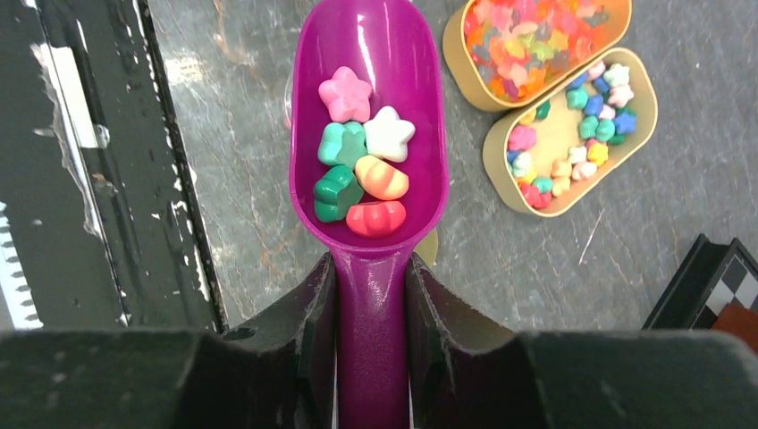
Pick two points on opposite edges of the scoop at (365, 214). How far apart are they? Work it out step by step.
Physical size ≈ 4.9 cm
Edges: (298, 214), (441, 214)
Size in pixels = 441 - 298 = 143 px
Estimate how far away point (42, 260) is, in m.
0.27
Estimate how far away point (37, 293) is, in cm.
27.3
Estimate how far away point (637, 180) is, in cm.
44.8
